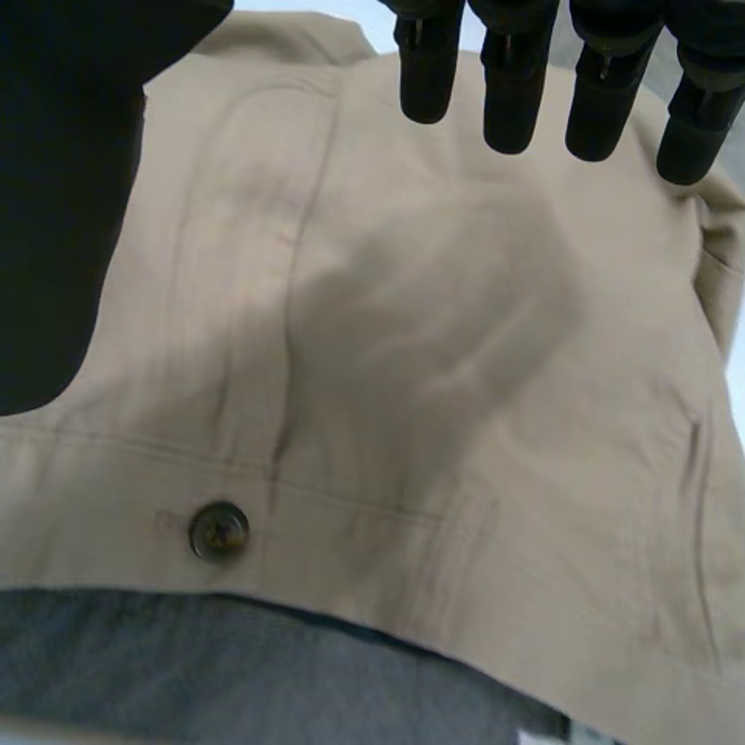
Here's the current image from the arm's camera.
Of the button located at <218, 530> and the trousers located at <498, 343>, the more remote from the camera is the trousers.
The breadth of the button located at <218, 530> is about 1.7 centimeters.
